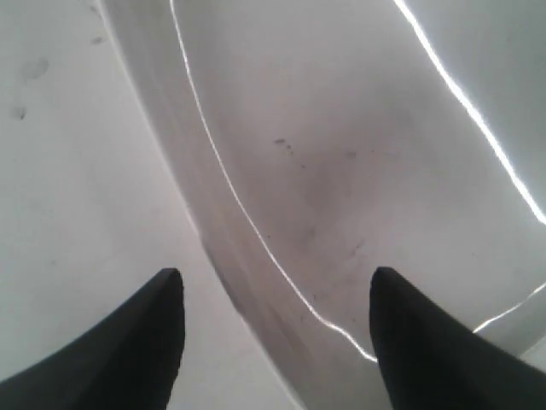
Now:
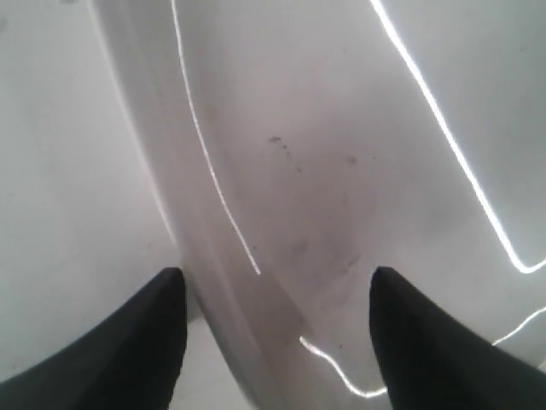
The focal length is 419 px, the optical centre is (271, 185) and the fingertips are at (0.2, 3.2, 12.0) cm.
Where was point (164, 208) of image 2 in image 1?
[185, 205]
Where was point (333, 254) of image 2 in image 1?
[340, 239]
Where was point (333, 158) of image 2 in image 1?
[335, 154]
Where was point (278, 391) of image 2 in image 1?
[299, 362]
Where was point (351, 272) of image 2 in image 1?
[358, 255]
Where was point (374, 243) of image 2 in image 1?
[377, 227]
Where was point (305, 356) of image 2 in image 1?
[321, 329]
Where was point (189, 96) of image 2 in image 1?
[198, 103]
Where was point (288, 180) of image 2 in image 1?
[294, 176]
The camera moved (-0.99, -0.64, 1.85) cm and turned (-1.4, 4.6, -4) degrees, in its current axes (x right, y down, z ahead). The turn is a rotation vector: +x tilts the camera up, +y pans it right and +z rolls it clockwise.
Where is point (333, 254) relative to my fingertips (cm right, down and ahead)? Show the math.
Match in image 1: (340, 239)
Lens distortion: small
Corrected for the turn = (340, 239) rotated by (1.4, -4.6, 4) degrees = (302, 232)
Shift in x = 302 - 333 = -31 px
Pixels from centre = 302 - 271 = 31 px
Depth = (focal length * move right - pixels from centre * move ahead) / shift = (419 * (-0.99) - 31 * 1.85) / (-31) = (-414.81 - 57.35) / (-31) = -472.16 / (-31) = 15.2 cm
Right of the camera = (x - centre x) * depth / focal length = (333 - 271) * 15.2 / 419 = 2.2 cm
Down from the camera = (y - centre y) * depth / focal length = (254 - 185) * 15.2 / 419 = 2.5 cm
Offset = (right, down, depth) - fingertips = (2.2, 2.5, 15.2) - (0.2, 3.2, 12.0) = (2.0, -0.7, 3.2) cm
Would the fingertips close on that exact spot? no
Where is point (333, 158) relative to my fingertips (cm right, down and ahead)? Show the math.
Match in image 1: (335, 154)
Lens distortion: small
Corrected for the turn = (335, 154) rotated by (1.4, -4.6, 4) degrees = (303, 147)
Shift in x = 303 - 333 = -30 px
Pixels from centre = 303 - 271 = 32 px
Depth = (focal length * move right - pixels from centre * move ahead) / shift = (419 * (-0.99) - 32 * 1.85) / (-30) = (-414.81 - 59.2) / (-30) = -474.01 / (-30) = 15.8 cm
Right of the camera = (x - centre x) * depth / focal length = (333 - 271) * 15.8 / 419 = 2.3 cm
Down from the camera = (y - centre y) * depth / focal length = (158 - 185) * 15.8 / 419 = -1.0 cm
Offset = (right, down, depth) - fingertips = (2.3, -1.0, 15.8) - (0.2, 3.2, 12.0) = (2.1, -4.2, 3.8) cm
Would the fingertips close on that exact spot? no
